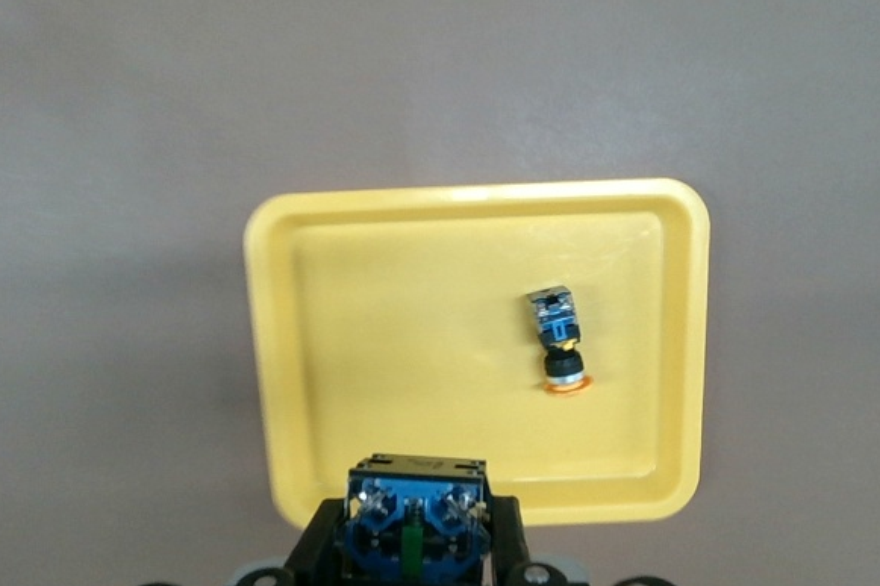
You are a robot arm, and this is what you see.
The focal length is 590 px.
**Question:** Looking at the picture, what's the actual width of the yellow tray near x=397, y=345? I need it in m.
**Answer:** About 0.219 metres

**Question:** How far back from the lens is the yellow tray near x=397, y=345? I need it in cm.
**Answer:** About 46.1 centimetres

